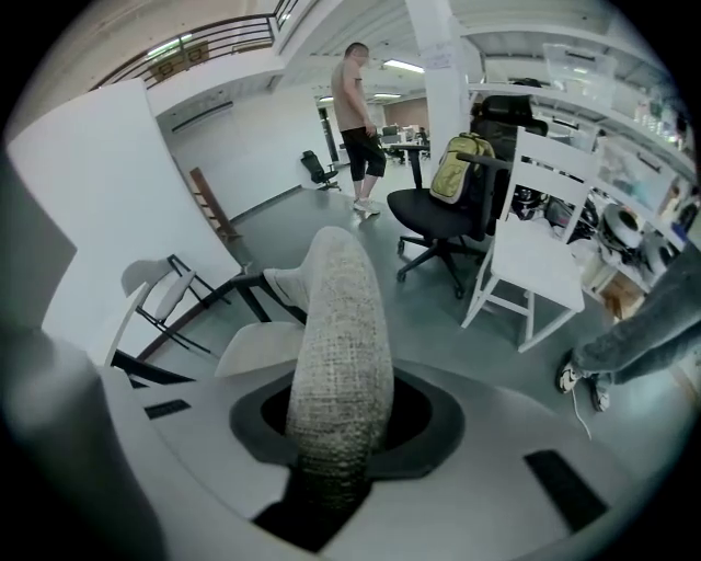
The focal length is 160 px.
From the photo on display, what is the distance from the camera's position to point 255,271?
62.24 inches

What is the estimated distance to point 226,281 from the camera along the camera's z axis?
137.5 centimetres

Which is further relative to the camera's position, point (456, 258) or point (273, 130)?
point (273, 130)

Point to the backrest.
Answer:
(340, 330)

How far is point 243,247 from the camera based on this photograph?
2145 millimetres

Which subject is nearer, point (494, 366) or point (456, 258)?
point (494, 366)

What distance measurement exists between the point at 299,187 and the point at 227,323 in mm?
3869

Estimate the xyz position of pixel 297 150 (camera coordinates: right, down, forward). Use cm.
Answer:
(-132.7, -306.8, 334.3)

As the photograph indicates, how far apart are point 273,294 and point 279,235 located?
77.81 inches

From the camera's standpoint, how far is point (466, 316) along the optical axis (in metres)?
0.782

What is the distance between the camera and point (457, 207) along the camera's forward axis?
71.4cm

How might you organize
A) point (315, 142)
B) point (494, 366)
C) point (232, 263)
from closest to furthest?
point (494, 366)
point (232, 263)
point (315, 142)

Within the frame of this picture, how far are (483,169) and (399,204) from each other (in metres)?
0.462

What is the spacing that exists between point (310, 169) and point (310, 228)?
2.660 meters

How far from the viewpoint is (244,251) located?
2.010m

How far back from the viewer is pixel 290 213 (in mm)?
2676

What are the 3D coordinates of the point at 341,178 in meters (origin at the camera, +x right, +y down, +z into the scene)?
(-0.320, -2.945, 4.504)

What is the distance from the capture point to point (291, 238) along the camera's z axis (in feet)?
6.338
